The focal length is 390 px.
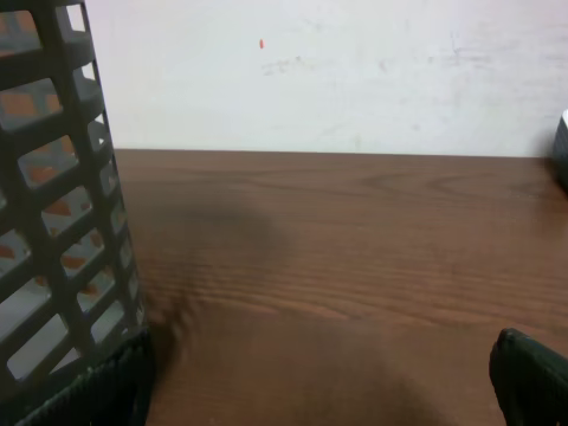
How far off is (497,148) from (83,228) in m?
0.567

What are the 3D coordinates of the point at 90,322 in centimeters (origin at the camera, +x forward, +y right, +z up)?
(20.2, -9.7, -5.5)

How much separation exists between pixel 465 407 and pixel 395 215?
239mm

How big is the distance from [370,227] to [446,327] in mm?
153

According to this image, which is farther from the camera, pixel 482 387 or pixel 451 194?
pixel 451 194

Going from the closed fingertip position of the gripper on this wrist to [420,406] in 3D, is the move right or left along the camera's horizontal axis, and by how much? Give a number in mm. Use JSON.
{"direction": "right", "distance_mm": 83}

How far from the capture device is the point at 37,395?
0.068 metres

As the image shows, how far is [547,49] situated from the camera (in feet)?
1.557

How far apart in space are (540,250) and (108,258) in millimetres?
385

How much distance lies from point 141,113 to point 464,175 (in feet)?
1.734

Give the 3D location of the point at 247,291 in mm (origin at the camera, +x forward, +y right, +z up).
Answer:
(362, -33, -73)

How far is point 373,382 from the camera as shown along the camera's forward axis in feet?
0.875

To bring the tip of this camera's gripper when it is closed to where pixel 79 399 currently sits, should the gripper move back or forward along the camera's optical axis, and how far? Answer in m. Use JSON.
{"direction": "back", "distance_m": 0.020}

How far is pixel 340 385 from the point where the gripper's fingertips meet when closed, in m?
0.197

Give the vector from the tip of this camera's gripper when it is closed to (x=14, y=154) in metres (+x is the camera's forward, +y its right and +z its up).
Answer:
(0.055, -0.106, 0.055)

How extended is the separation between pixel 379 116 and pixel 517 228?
26.5 cm

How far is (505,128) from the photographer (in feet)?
1.763

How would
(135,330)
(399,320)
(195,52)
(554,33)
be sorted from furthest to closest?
1. (195,52)
2. (554,33)
3. (399,320)
4. (135,330)

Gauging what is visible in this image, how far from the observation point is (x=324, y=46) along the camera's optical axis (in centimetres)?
54.5

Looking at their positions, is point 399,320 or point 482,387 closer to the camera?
point 482,387

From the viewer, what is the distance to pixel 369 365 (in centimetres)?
27.9

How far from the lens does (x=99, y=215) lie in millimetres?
194

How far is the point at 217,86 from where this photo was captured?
61.7 cm

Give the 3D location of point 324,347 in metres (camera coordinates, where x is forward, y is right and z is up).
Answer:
(0.298, 0.032, -0.105)

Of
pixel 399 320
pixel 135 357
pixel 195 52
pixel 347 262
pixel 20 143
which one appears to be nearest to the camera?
pixel 135 357

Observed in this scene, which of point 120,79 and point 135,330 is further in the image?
point 120,79

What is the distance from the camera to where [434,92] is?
1.766 ft
